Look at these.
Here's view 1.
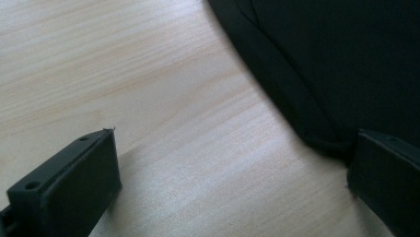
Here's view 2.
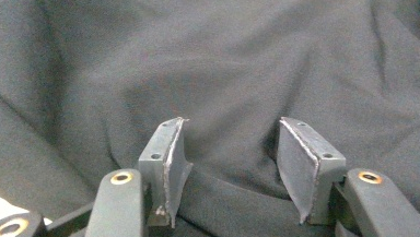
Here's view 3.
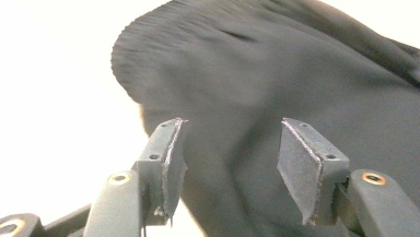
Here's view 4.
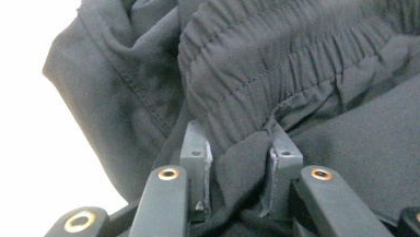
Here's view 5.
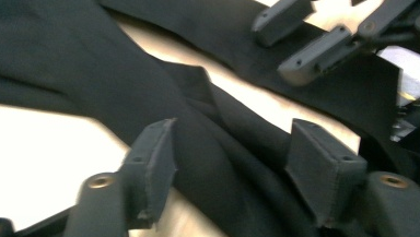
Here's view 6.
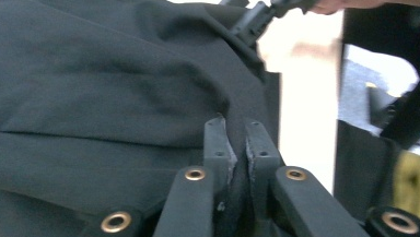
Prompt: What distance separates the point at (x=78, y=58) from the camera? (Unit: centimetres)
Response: 18.0

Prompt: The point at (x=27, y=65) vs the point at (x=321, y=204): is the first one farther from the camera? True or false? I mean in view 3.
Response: True.

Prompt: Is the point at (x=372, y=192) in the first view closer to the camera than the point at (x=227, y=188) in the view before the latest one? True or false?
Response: True.

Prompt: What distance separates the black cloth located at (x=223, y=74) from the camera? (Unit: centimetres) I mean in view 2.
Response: 16.4

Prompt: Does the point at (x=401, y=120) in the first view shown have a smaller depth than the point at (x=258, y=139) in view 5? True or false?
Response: True.

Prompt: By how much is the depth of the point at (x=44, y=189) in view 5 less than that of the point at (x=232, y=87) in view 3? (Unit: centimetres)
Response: 9.4

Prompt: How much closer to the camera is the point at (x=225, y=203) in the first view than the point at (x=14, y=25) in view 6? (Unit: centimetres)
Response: 7.7

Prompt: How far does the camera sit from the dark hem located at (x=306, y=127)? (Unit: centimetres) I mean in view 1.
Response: 10.0

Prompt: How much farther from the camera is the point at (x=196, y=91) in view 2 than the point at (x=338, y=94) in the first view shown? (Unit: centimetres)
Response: 5.2

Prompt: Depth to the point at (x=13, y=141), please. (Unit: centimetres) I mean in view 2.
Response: 11.1

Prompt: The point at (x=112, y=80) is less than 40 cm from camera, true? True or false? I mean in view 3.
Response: True.

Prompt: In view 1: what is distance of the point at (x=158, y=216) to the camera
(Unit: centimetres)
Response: 10.6

